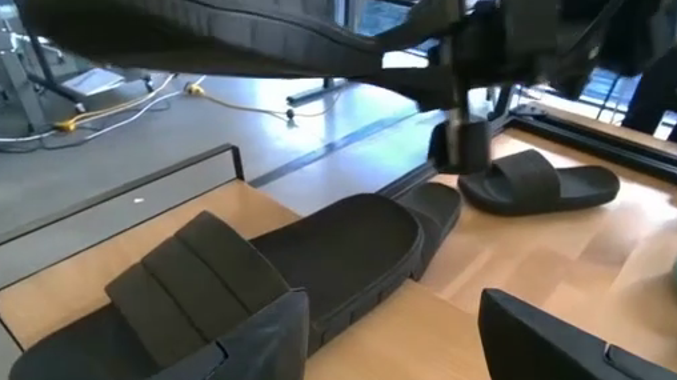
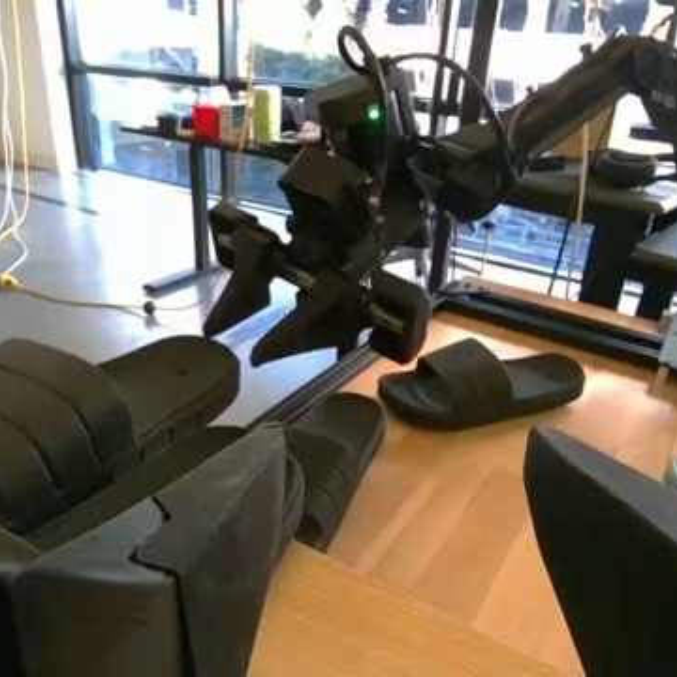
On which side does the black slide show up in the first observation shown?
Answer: Right
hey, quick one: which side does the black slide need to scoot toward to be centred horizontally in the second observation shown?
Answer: Left
